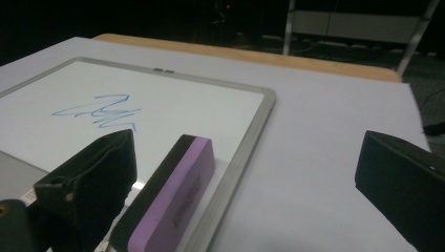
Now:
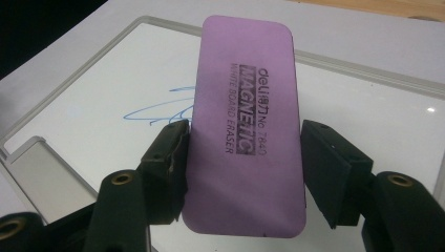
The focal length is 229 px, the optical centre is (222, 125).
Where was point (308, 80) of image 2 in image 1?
[192, 88]
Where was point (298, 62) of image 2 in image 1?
[188, 80]
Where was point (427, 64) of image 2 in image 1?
[258, 81]
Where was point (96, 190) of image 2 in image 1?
[19, 158]
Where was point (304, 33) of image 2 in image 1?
[195, 67]
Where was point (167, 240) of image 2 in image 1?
hidden
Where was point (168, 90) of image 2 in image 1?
[93, 97]
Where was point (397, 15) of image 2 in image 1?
[248, 61]
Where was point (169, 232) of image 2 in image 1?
hidden
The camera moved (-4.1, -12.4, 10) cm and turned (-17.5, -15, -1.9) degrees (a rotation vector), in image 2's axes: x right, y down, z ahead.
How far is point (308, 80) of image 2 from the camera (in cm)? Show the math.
In image 1: (192, 88)
Lens distortion: small
With the camera's turn undone = (192, 88) rotated by (17.5, 15, 1.9) degrees = (255, 9)
Parallax in y = 9 - 80 = -71 px
Pixels from centre = 9 - 125 = -116 px
Depth = (focal length * move down - pixels from centre * move ahead) / parallax = (229 * (-12.4) - (-116) * 10) / (-71) = (-2839.6 - (-1160)) / (-71) = -1679.6 / (-71) = 23.7 cm
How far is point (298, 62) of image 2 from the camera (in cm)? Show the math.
In image 1: (188, 80)
Lens distortion: small
With the camera's turn undone = (188, 80) rotated by (17.5, 15, 1.9) degrees = (251, 0)
Parallax in y = 0 - 62 = -62 px
Pixels from centre = 0 - 125 = -125 px
Depth = (focal length * move down - pixels from centre * move ahead) / parallax = (229 * (-12.4) - (-125) * 10) / (-62) = (-2839.6 - (-1250)) / (-62) = -1589.6 / (-62) = 25.6 cm
